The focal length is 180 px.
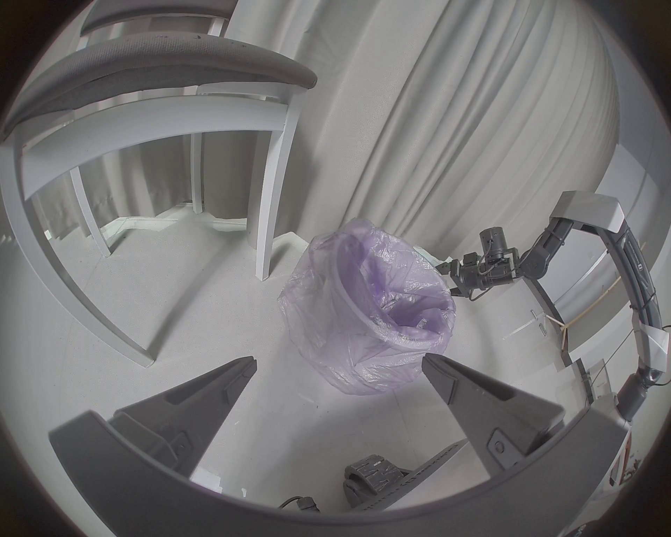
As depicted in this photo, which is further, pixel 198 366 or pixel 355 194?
pixel 355 194

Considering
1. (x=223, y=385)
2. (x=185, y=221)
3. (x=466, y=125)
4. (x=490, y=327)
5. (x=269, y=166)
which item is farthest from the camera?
(x=490, y=327)

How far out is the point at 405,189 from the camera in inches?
18.89

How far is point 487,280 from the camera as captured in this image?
32.4 centimetres

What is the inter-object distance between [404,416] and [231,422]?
0.373 meters

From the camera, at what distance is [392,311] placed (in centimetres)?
37.1

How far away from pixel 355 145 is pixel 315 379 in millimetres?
537

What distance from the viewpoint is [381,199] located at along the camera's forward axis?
50.3cm

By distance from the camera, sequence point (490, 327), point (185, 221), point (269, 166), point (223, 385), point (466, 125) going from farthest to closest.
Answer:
point (490, 327) → point (185, 221) → point (466, 125) → point (269, 166) → point (223, 385)

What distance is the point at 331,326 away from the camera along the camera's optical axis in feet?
0.743

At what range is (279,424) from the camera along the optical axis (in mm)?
263

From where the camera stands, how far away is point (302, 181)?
478 mm

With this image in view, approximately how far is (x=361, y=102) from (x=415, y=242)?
57.6 cm

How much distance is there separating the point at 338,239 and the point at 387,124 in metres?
0.398

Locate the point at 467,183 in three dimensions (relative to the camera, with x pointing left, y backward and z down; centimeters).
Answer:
(-53.5, -58.7, -34.7)

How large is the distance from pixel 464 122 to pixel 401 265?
43.5 centimetres

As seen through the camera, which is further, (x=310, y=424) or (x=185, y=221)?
(x=185, y=221)

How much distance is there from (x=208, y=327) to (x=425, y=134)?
2.230ft

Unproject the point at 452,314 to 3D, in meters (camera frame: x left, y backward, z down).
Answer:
(-0.190, -0.257, 0.074)

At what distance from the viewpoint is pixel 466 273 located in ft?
1.207

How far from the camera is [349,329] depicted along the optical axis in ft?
0.705

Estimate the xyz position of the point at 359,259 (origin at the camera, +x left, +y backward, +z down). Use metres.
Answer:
(-0.046, -0.333, -0.018)

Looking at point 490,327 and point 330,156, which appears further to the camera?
point 490,327
